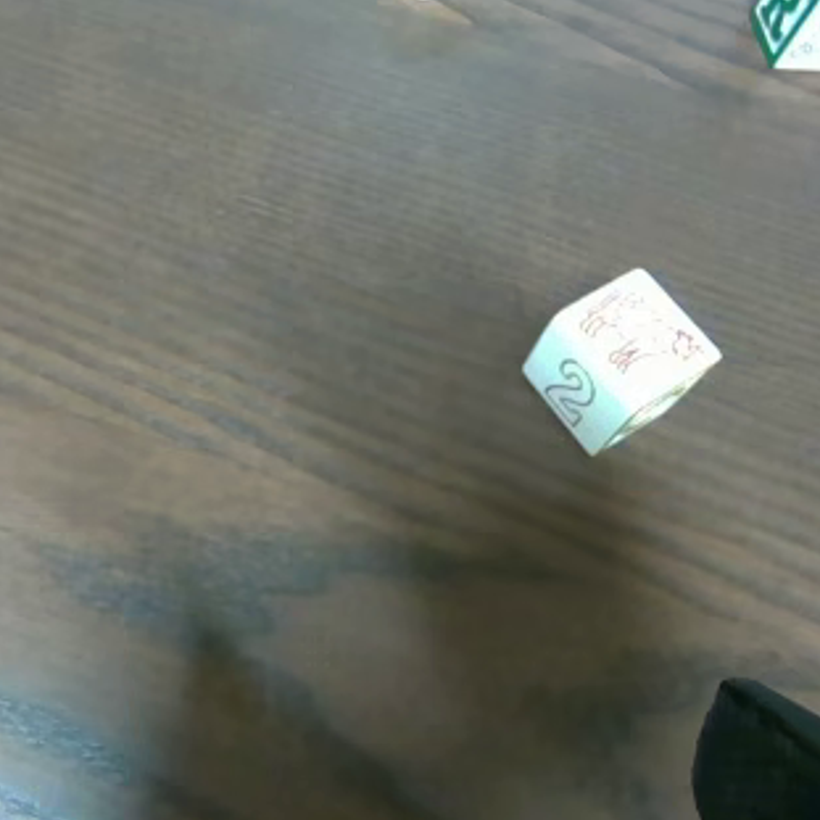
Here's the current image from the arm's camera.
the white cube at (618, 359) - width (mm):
39
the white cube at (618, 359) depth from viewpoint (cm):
20.6
